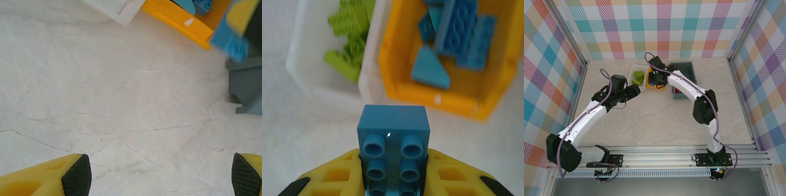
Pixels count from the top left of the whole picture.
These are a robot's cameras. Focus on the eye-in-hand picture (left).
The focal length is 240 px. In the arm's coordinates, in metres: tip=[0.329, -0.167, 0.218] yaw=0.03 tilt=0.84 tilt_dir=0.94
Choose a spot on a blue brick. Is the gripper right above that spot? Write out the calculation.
Blue brick: pixel (224, 34)
Spot straight below the gripper: (56, 136)
Gap right in the image ≈ 0.107 m
Gap up in the image ≈ 0.091 m
Image right, in the arm's axes = (cos(yaw), sin(yaw)) = (cos(0.03), sin(0.03)) = (1.000, 0.030)
Image up, in the arm's axes = (-sin(yaw), cos(yaw)) = (-0.030, 1.000)
Move = gap right × image right + gap up × image up = 0.107 × (1.000, 0.030) + 0.091 × (-0.030, 1.000) = (0.104, 0.094) m
New position = tip + move = (0.329, -0.167) + (0.104, 0.094) = (0.433, -0.073) m
Distance to move = √(0.104² + 0.094²) = 0.140 m
Lined up (within 0.02 m)? 0.140 ≥ 0.02, so no
